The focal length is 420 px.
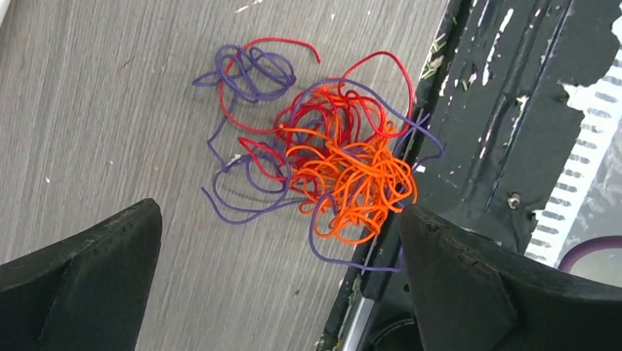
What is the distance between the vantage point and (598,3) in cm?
27.6

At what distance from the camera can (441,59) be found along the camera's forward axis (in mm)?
279

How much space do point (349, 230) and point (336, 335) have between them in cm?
8.5

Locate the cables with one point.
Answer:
(341, 165)

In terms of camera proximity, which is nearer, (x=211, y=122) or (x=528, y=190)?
(x=211, y=122)

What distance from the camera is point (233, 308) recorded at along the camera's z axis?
311 millimetres

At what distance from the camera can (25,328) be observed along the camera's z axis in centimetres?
7.0

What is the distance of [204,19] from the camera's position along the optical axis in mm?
258

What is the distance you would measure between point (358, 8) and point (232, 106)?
10.2 cm

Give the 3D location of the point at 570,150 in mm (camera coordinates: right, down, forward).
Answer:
(178, -17, 298)

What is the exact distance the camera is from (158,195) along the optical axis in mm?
284

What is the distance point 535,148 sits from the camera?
0.971ft

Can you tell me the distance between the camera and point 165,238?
292 millimetres

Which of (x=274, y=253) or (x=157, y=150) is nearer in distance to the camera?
(x=157, y=150)

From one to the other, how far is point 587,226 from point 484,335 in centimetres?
27.8

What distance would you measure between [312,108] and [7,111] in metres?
0.200

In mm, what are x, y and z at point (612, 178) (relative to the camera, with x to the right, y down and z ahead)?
(211, 2, 307)

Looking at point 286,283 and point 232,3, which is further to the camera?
point 286,283
